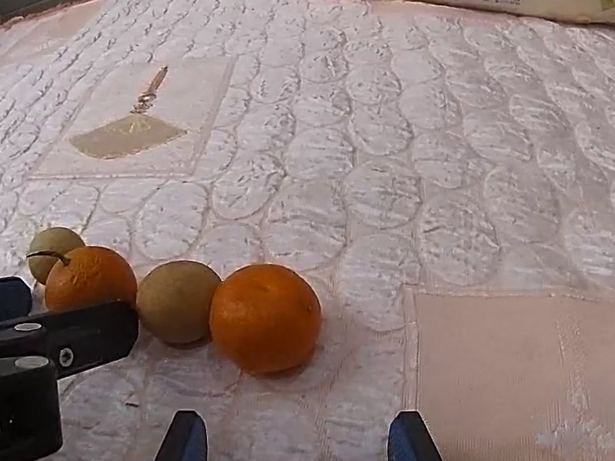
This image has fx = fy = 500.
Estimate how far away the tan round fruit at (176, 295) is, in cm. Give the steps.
True span: about 2.7 cm
Opposite edges: (166, 342), (185, 260)
Span in pixels = sqrt((185 - 166)^2 + (342 - 260)^2) = 84 px
Distance from the camera = focal length * true span / span in pixels = 500 * 2.7 / 84 = 16.1 cm
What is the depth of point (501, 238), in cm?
17.2
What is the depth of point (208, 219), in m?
0.201
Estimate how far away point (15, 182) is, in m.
0.251
